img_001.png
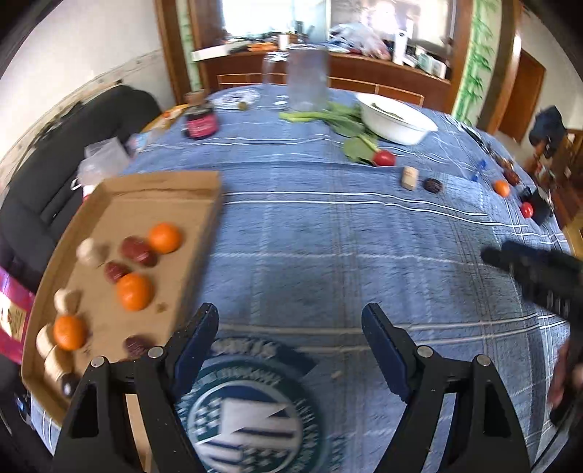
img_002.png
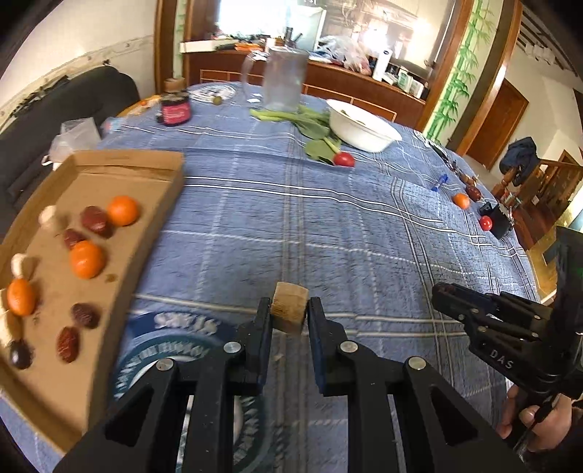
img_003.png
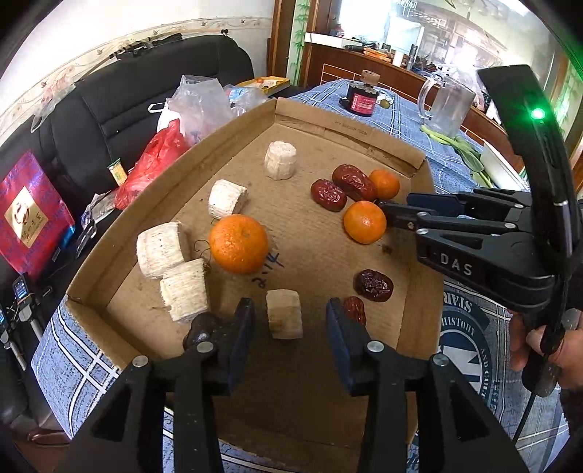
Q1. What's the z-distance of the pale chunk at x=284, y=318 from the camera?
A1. About 0.106 metres.

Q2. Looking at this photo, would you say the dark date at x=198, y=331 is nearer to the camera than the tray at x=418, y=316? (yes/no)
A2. Yes.

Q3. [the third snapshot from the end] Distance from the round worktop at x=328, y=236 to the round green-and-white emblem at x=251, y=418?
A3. About 0.175 metres.

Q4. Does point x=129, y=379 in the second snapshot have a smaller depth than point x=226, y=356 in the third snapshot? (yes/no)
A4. No.

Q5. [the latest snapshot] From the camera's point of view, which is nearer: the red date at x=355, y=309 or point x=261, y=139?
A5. The red date at x=355, y=309.

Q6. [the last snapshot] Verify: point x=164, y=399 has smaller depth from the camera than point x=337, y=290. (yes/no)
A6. Yes.

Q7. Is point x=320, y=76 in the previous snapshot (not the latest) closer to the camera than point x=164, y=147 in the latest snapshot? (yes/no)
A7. No.

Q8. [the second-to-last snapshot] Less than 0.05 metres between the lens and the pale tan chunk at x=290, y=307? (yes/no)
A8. No.

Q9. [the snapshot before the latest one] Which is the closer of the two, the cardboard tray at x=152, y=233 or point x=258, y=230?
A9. The cardboard tray at x=152, y=233.

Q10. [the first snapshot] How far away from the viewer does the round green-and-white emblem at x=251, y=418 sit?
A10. About 0.125 metres.

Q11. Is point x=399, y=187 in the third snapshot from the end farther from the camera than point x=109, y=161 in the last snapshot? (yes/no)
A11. No.

